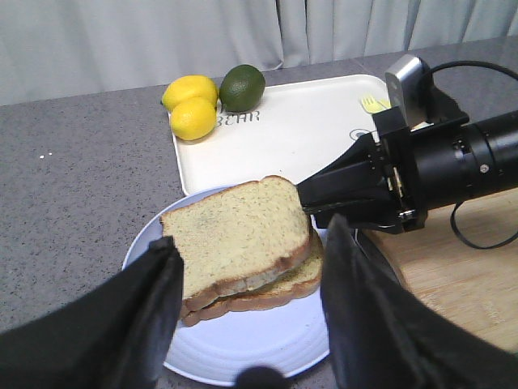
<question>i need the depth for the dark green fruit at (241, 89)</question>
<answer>The depth is 61.0 centimetres.</answer>
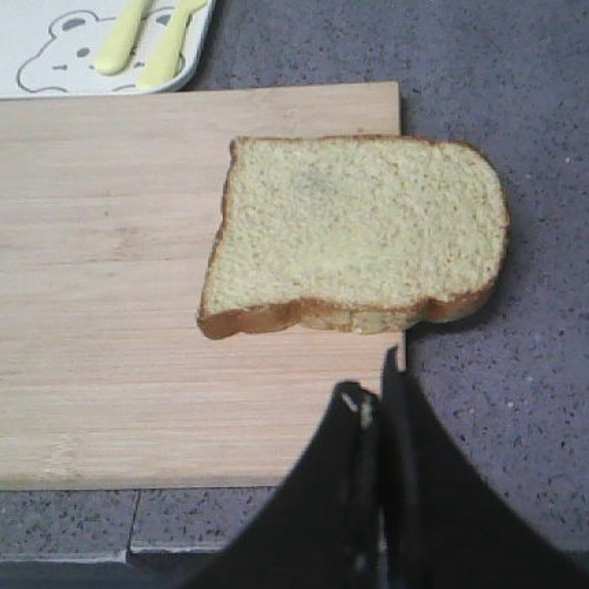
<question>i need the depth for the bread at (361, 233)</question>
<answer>The depth is 32.2 centimetres.</answer>
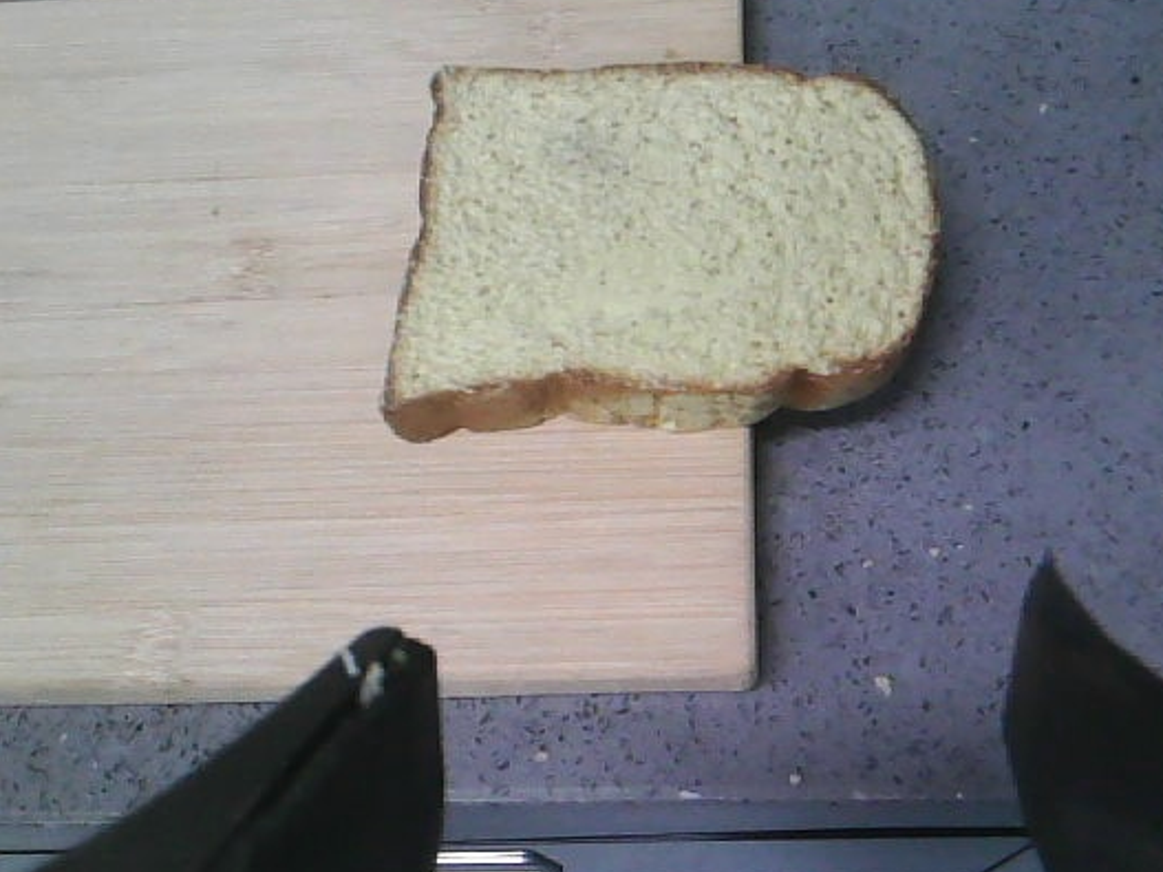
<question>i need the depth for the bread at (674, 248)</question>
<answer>The depth is 28.7 centimetres.</answer>
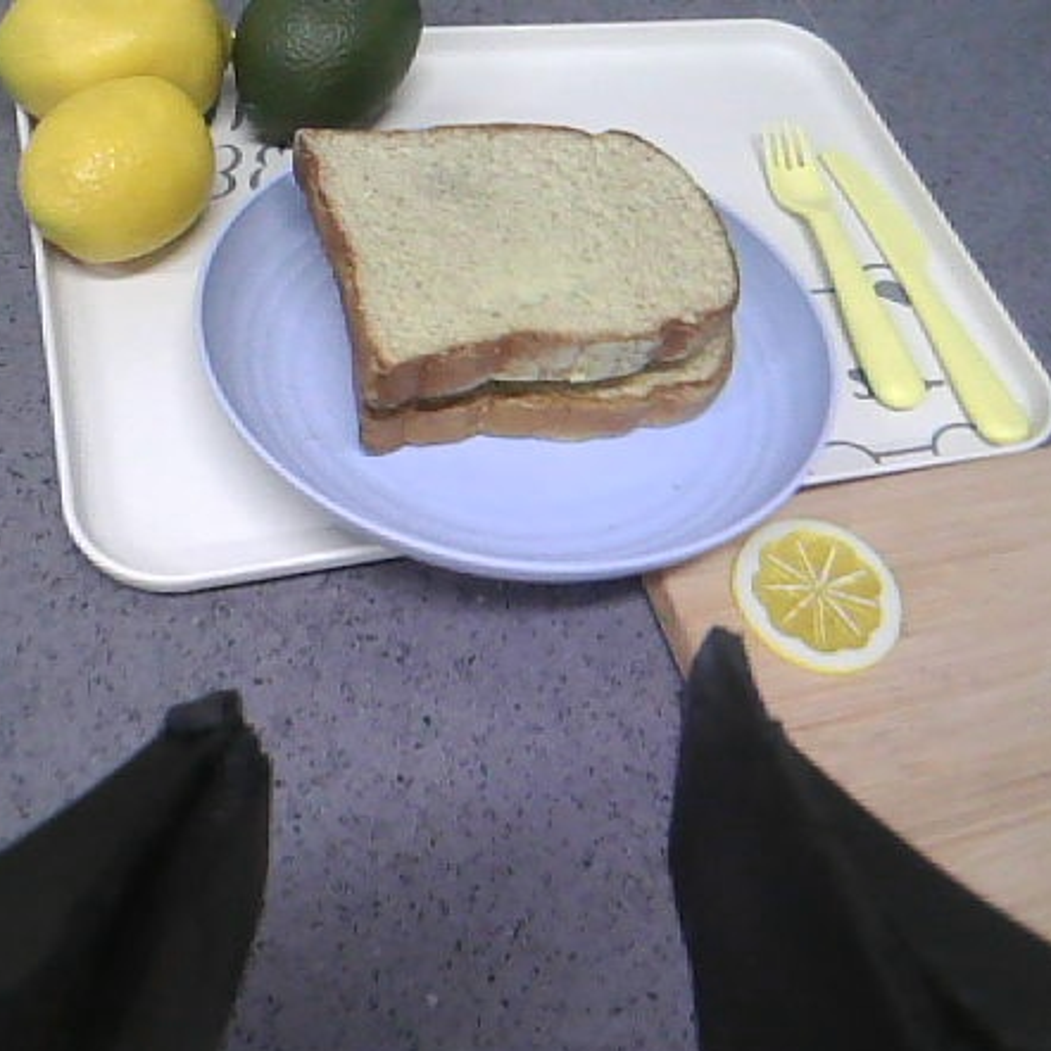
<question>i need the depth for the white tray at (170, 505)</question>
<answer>The depth is 38.4 centimetres.</answer>
